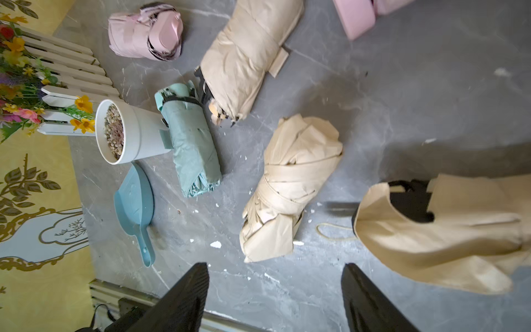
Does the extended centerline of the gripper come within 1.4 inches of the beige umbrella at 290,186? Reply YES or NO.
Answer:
YES.
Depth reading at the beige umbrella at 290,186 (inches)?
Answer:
7.5 inches.
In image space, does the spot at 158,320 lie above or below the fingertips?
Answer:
Below.
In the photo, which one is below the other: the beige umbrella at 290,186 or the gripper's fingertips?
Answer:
The gripper's fingertips.
